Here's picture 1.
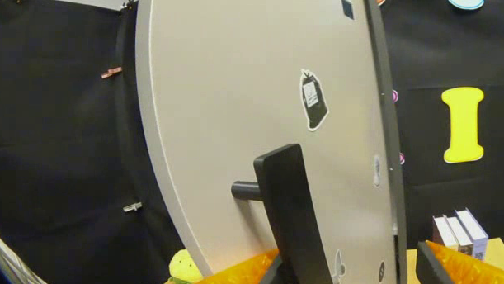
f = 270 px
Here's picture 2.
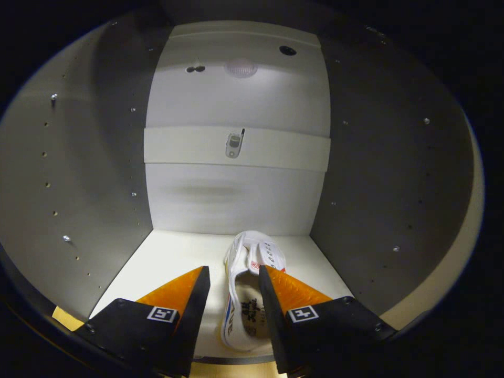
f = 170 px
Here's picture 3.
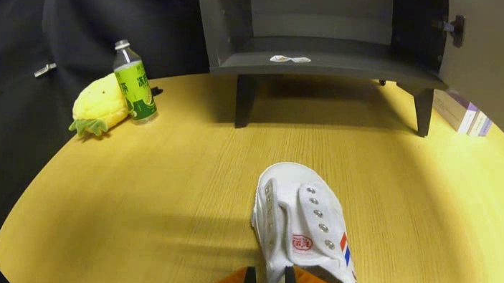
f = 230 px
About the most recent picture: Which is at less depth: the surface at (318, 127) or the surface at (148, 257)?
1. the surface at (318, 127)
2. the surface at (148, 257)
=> 2
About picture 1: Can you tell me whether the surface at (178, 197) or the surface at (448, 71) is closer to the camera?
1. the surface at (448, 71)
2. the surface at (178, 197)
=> 2
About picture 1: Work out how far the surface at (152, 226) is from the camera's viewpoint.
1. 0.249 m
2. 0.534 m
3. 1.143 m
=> 3
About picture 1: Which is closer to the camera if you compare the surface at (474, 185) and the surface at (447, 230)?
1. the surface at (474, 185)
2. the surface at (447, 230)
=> 2
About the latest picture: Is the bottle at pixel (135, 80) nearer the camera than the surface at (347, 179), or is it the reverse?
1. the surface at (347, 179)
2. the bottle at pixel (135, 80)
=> 1
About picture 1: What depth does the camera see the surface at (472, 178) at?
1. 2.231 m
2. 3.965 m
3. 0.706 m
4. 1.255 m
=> 3
